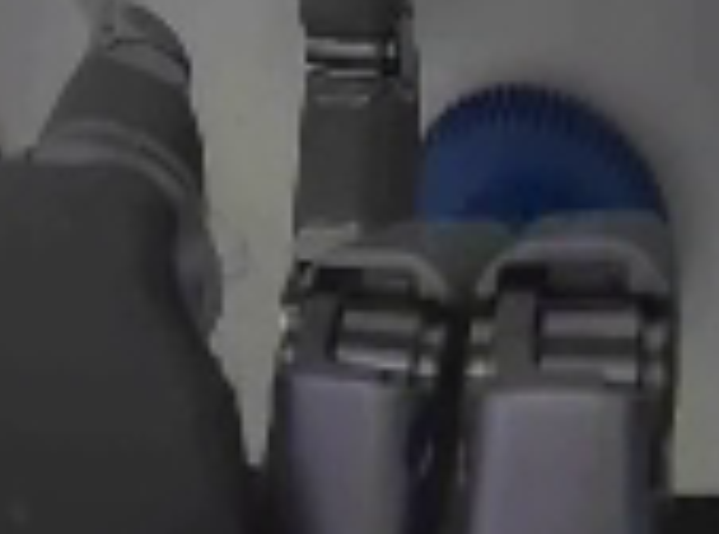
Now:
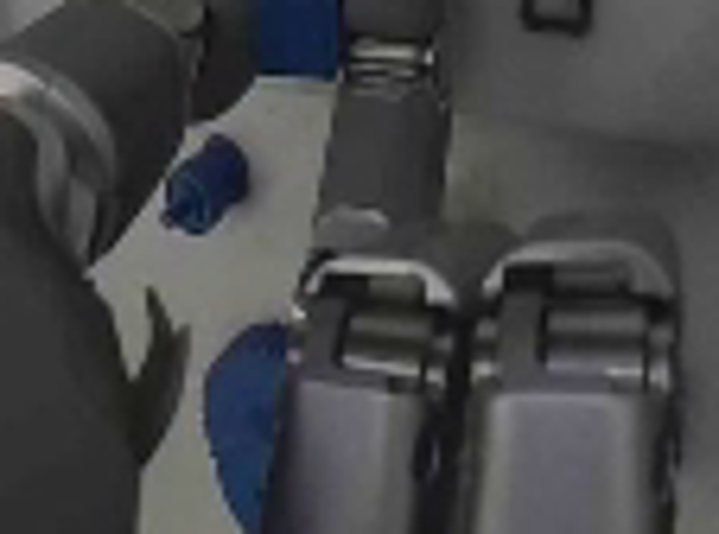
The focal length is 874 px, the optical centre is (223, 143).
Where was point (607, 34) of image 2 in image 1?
out of view
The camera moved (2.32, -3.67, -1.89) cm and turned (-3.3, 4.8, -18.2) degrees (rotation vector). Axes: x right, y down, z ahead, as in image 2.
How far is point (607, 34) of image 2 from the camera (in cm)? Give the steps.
Match in image 1: out of view, so can't triangulate
Depth: about 11.4 cm
